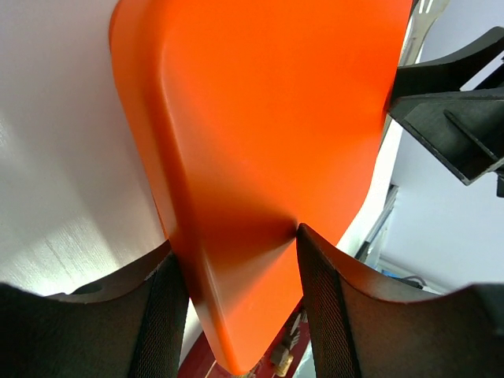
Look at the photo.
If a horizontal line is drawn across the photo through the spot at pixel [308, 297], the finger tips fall above it.
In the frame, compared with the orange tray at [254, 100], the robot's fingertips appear lower.
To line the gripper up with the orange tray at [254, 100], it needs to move 4 millimetres right.
